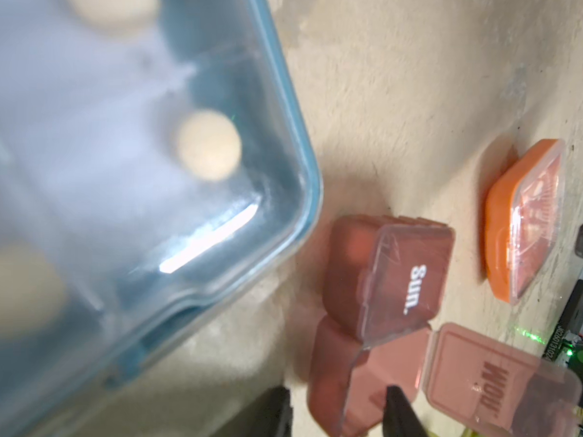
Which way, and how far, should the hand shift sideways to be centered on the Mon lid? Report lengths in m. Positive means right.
+0.048
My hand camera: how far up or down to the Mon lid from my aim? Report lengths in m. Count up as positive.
+0.001
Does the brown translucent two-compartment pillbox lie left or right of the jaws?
right
